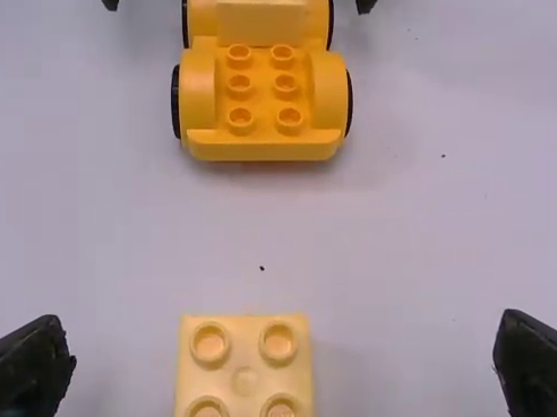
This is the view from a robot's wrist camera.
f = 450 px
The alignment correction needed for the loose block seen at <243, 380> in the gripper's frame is 0.9 centimeters to the left and 1.3 centimeters down.
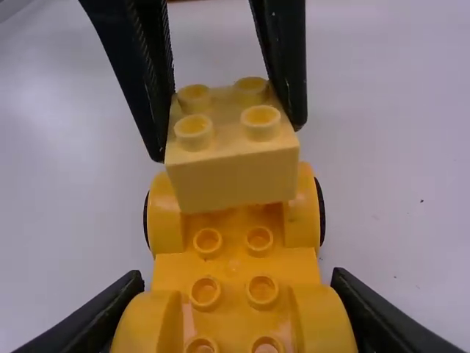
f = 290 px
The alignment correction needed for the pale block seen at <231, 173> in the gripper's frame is 0.2 centimeters to the left and 4.1 centimeters up.
